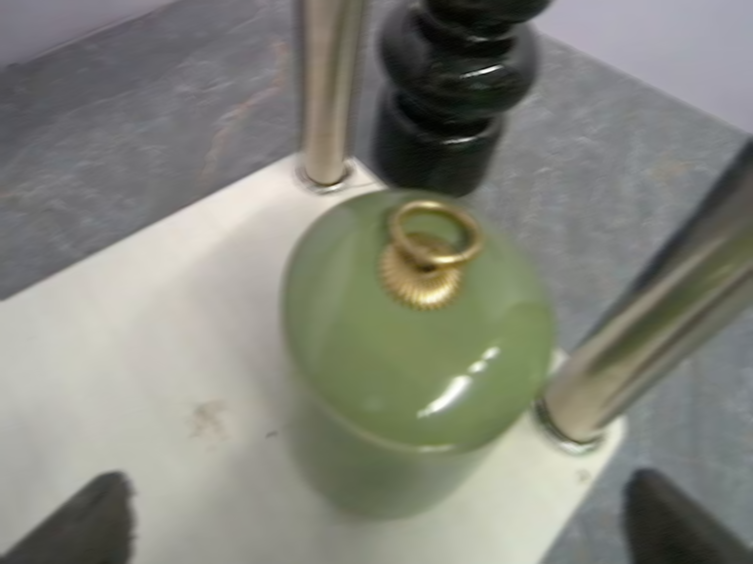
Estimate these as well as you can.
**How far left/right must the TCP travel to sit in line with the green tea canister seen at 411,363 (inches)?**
0.4 right

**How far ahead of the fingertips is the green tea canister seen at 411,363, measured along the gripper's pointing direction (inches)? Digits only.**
1.1

